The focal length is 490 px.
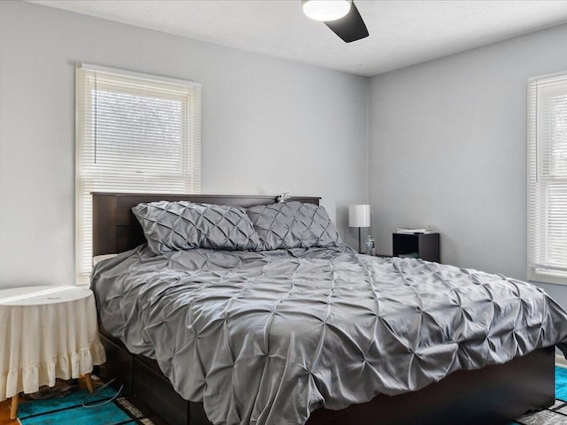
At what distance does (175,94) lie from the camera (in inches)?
150

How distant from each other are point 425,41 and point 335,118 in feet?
3.93

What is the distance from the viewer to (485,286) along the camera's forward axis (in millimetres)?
2390

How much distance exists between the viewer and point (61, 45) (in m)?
3.31

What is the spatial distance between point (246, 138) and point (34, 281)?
2.00 metres

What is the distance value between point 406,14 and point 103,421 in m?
3.16

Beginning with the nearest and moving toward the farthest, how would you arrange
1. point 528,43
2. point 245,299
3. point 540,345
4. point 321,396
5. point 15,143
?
1. point 321,396
2. point 245,299
3. point 540,345
4. point 15,143
5. point 528,43

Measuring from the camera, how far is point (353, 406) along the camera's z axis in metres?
1.68

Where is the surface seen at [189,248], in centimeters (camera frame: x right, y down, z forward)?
(-60, 23, 311)

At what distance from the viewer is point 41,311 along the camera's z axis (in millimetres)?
2569

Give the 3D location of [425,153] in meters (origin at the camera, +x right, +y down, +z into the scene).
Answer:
(1.33, -0.55, 4.55)

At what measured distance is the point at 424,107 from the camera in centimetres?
456

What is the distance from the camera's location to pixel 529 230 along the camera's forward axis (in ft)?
12.2

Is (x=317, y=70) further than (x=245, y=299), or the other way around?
(x=317, y=70)

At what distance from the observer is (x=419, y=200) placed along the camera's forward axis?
461 cm

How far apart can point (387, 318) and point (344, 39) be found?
159cm

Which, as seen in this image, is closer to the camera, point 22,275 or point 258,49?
point 22,275

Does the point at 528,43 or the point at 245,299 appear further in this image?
the point at 528,43

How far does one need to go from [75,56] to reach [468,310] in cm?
298

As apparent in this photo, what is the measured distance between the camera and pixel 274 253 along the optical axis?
3.43m

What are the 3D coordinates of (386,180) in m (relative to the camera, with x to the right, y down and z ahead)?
(1.04, -0.32, 4.94)

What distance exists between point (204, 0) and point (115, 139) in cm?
117

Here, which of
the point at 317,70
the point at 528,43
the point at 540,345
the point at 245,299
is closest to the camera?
the point at 245,299
